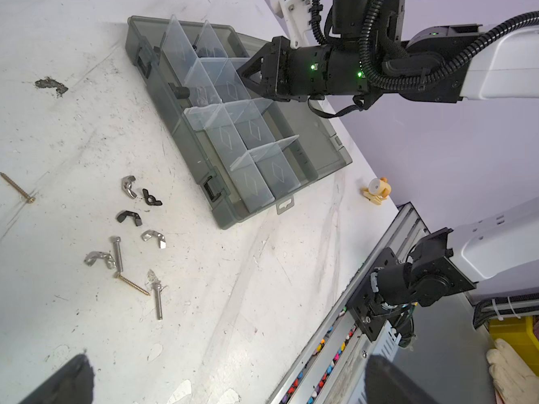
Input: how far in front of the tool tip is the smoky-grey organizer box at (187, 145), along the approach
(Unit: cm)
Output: 31 centimeters
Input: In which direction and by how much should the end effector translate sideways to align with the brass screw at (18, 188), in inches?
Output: left: 8 inches
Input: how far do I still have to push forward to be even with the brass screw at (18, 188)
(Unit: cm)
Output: 19 centimeters
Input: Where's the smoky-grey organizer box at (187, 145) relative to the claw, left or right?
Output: left
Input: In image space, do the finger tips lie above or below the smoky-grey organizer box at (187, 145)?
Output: below
